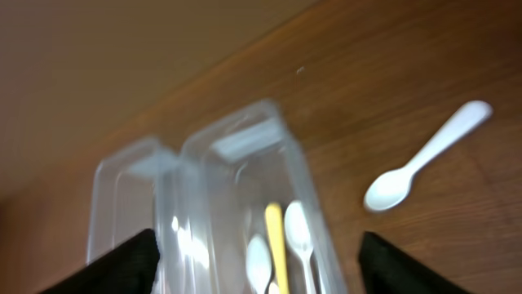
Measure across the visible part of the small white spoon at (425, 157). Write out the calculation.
Real span ~ 16.8 cm
Endpoints: (366, 208), (488, 105)
Span in pixels = sqrt((488 - 366)**2 + (208 - 105)**2) = 160 px
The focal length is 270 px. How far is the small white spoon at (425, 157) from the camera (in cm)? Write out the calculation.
Distance = focal length * real span / span in pixels = 270 * 16.8 / 160 = 28.4 cm
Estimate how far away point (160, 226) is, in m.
0.43
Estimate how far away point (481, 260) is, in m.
0.24
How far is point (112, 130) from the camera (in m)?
0.58
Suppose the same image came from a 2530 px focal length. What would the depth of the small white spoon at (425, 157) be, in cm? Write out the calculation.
Distance = focal length * real span / span in pixels = 2530 * 16.8 / 160 = 265.6 cm
